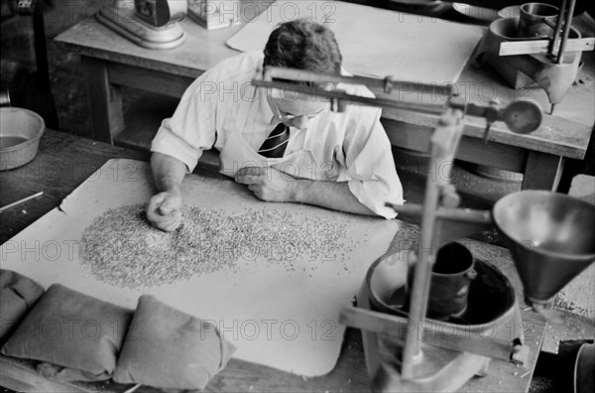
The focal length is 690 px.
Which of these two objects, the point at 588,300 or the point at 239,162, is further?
the point at 588,300

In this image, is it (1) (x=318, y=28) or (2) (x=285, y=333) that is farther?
(1) (x=318, y=28)

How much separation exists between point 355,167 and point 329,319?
718mm

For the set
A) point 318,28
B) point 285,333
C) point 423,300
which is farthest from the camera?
point 318,28

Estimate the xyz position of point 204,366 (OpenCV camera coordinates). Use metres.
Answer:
(-0.21, 0.38, 1.55)

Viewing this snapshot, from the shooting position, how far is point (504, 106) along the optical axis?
1.32 meters

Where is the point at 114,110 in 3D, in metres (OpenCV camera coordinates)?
(-0.88, -0.41, 3.32)

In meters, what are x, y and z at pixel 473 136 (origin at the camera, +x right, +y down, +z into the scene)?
(0.67, -0.23, 2.64)

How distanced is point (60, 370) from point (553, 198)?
3.76ft

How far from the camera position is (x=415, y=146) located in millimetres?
2844

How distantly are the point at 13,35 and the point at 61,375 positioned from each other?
15.4ft

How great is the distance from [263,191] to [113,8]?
1.57 m

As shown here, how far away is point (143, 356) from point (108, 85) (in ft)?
6.53

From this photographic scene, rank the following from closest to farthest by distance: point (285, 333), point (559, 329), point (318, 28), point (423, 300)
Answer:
point (423, 300)
point (285, 333)
point (318, 28)
point (559, 329)

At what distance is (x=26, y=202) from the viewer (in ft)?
7.25

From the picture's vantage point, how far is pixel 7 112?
248cm

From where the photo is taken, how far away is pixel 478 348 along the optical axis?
4.90ft

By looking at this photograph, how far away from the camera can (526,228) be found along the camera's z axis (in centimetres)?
133

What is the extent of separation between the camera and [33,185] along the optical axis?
7.51ft

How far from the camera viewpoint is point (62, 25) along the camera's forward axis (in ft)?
18.1

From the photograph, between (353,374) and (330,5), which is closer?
(353,374)

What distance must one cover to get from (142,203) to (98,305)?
59 centimetres

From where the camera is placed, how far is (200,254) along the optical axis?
6.53ft
